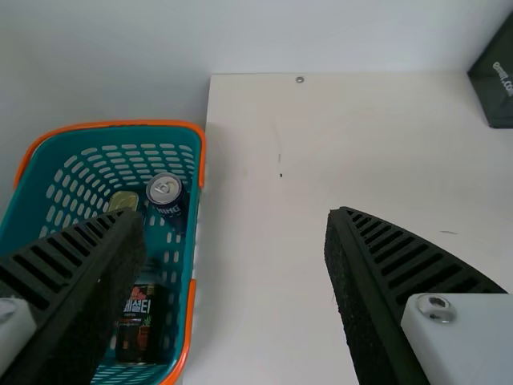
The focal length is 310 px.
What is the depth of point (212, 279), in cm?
43.0
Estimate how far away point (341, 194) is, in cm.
47.9
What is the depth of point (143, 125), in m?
0.502
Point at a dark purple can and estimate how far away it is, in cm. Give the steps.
Location: (166, 192)
Edges: (159, 212), (186, 192)
Apparent size = sqrt((186 - 159)^2 + (212 - 192)^2) = 34 px
True size ≈ 5.3 cm
Depth = focal length * true size / apparent size = 310 * 5.3 / 34 = 48.3 cm
